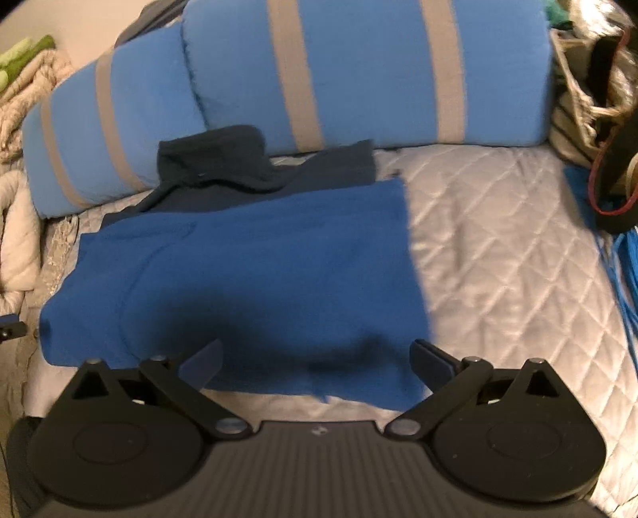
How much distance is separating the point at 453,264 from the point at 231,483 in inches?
12.32

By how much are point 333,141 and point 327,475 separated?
18.10 inches

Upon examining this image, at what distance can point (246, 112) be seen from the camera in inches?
16.55

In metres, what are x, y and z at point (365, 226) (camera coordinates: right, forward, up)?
(0.049, 0.295, 0.043)

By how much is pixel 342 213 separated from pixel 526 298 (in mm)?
221

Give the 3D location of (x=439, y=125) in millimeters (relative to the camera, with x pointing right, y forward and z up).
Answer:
(184, 380, 214)

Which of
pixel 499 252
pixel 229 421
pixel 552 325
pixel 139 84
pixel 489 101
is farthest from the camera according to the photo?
pixel 139 84

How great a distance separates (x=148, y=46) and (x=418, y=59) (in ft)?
1.554

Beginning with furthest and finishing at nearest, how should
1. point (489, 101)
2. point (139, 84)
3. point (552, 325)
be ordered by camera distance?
point (139, 84), point (489, 101), point (552, 325)

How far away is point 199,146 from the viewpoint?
1.235 feet

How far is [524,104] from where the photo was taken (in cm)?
31.3

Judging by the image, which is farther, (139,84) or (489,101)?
(139,84)

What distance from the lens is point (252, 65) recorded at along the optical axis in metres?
0.365

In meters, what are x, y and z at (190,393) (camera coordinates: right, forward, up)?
(-0.033, 0.069, -0.033)

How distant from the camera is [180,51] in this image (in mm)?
380

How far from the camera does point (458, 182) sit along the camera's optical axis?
34.5 centimetres

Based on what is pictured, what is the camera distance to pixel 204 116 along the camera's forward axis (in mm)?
450

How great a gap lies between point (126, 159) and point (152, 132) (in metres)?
0.091

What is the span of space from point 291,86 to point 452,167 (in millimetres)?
261

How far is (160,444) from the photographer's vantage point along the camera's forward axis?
0.150 ft

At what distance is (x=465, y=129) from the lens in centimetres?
37.4

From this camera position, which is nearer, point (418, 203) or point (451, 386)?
point (451, 386)

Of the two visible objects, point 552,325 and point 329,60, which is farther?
point 329,60
